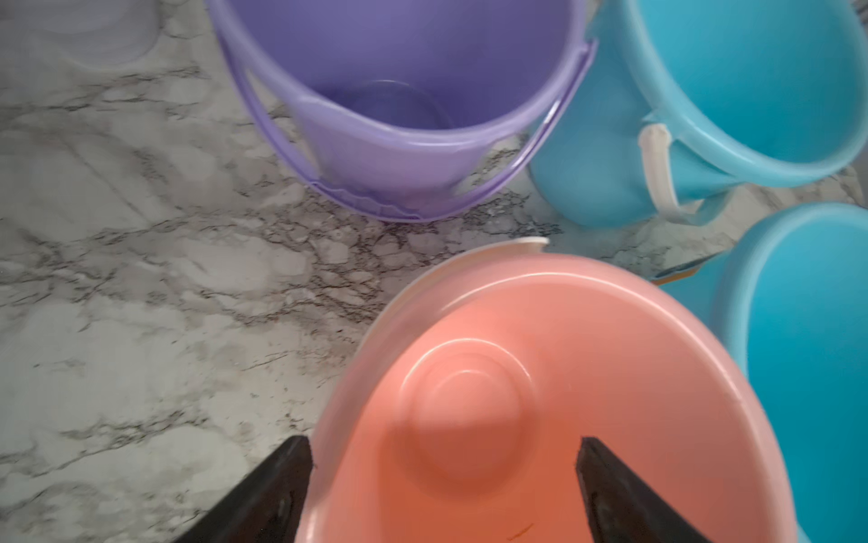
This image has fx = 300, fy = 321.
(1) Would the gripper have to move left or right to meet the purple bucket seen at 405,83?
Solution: left
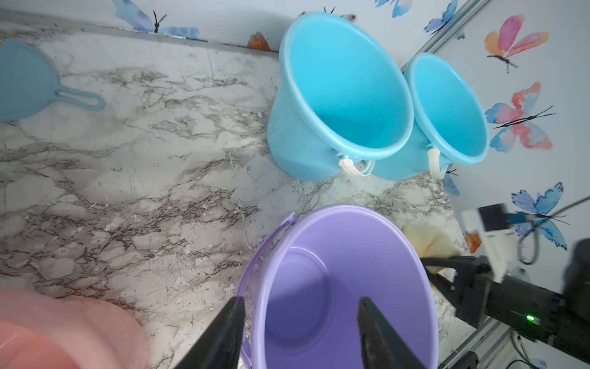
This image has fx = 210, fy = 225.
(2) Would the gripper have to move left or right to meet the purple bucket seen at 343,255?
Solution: right
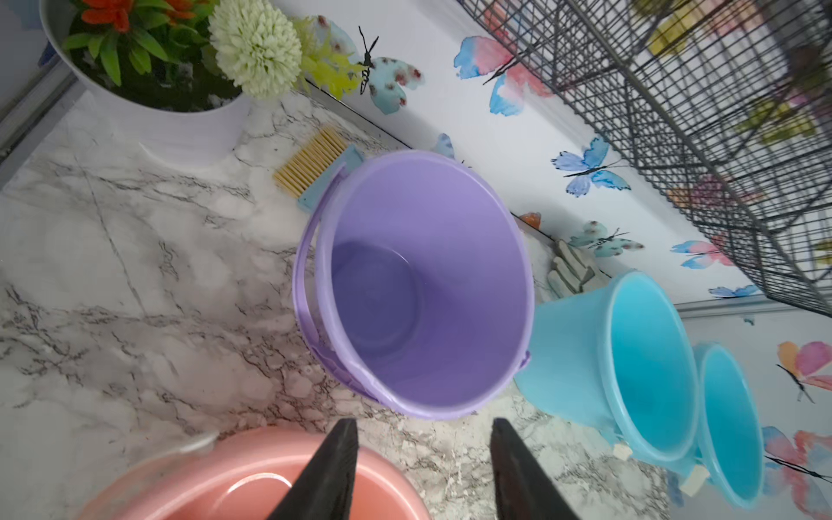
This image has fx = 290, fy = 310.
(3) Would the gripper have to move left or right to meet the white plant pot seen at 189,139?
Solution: left
